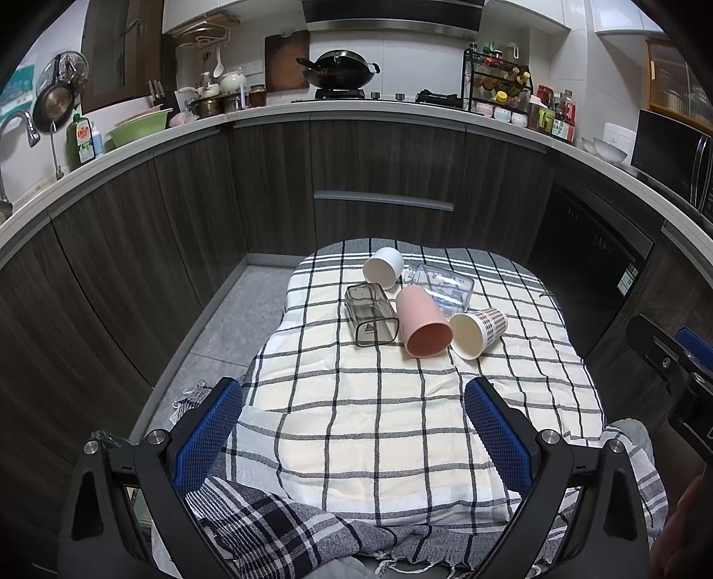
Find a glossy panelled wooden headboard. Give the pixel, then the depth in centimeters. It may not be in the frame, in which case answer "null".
null
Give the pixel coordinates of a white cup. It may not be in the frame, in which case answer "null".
<383, 268>
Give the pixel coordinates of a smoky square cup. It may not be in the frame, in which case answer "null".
<370, 314>
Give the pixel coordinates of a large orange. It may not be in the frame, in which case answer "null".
null
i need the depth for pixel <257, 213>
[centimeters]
About 118.7 cm.
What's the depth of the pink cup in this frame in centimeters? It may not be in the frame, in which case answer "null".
About 37.0 cm.
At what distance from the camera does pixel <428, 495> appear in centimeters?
About 24.9 cm.
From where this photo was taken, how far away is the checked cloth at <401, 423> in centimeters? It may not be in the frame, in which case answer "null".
About 32.3 cm.
